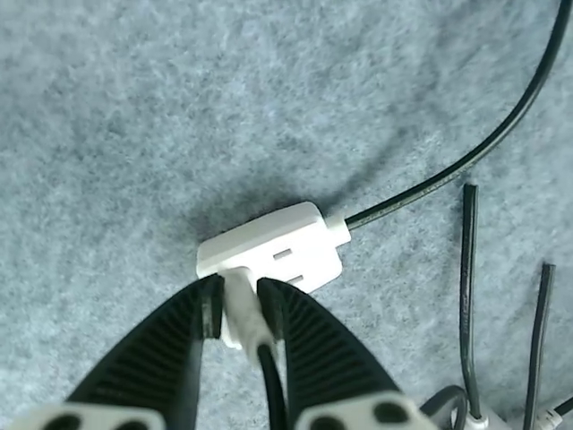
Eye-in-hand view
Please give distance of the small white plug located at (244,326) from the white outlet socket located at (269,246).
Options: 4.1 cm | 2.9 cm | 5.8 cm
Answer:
4.1 cm
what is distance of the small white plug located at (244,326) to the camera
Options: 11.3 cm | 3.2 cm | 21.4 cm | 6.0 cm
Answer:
11.3 cm
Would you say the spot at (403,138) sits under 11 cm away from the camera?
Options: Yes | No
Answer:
No
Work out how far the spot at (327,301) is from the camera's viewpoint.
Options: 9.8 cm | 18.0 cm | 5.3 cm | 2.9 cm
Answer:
18.0 cm
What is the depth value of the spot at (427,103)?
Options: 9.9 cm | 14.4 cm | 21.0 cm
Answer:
14.4 cm
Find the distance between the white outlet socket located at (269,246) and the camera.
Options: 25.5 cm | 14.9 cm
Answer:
14.9 cm
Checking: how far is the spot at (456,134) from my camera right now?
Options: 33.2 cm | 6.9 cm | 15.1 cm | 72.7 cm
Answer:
15.1 cm
